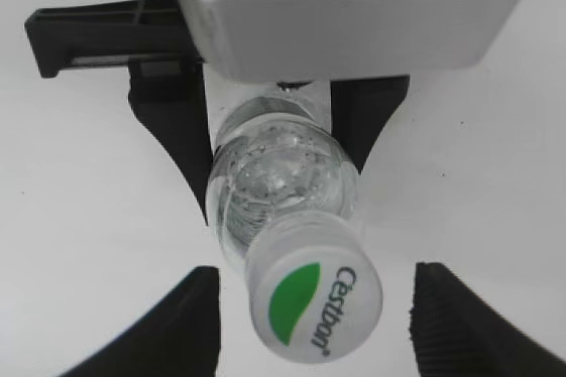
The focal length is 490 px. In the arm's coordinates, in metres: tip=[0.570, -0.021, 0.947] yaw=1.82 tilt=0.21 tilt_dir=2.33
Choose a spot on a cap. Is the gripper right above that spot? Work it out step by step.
Cap: at (314, 301)
Spot straight below the gripper: (320, 303)
Offset right in the picture ~ -0.004 m
Offset up in the picture ~ 0.005 m
Picture right, in the arm's axes = (cos(yaw), sin(yaw)) = (cos(1.82), sin(1.82)) = (-0.247, 0.969)
Picture up, in the arm's axes = (-sin(yaw), cos(yaw)) = (-0.969, -0.247)
Move = offset right * picture right + offset up * picture up = -0.004 * (-0.247, 0.969) + 0.005 * (-0.969, -0.247) = (-0.004, -0.005) m
New position = tip + move = (0.570, -0.021) + (-0.004, -0.005) = (0.566, -0.026) m
Distance to move = sqrt((-0.004)**2 + (-0.005)**2) = 0.006 m
Lined up (within 0.02 m)? 0.006 < 0.02, so yes
